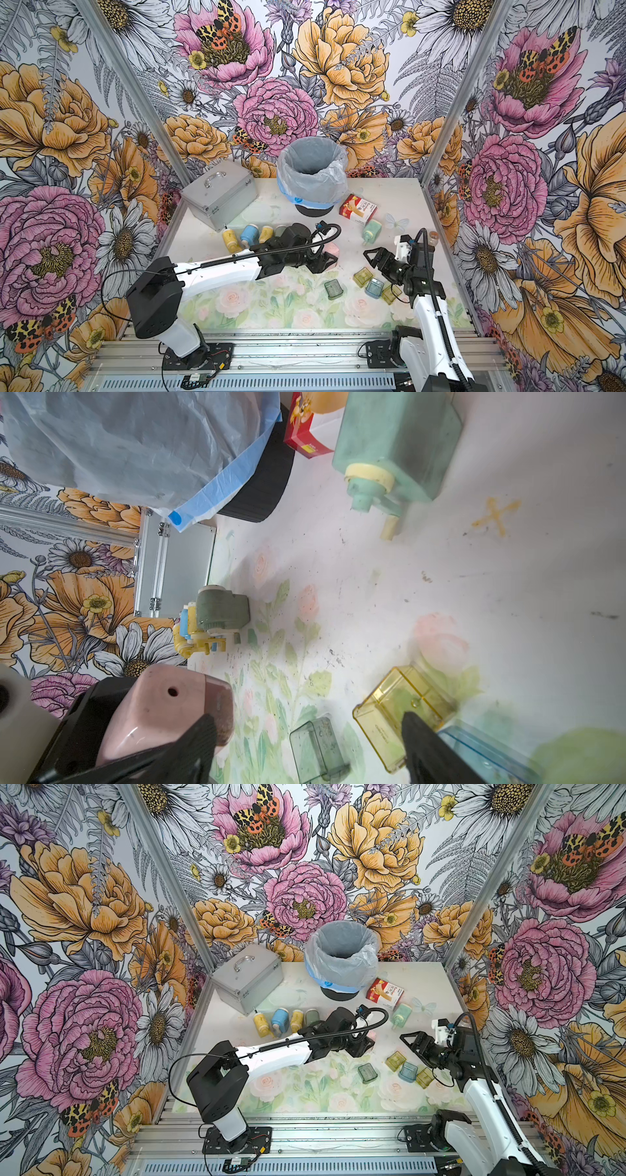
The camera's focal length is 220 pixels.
- the shavings located at [335, 655] left or right of hand: right
- tool tip to the shavings located at [335, 655] along axis (millimeters): 133
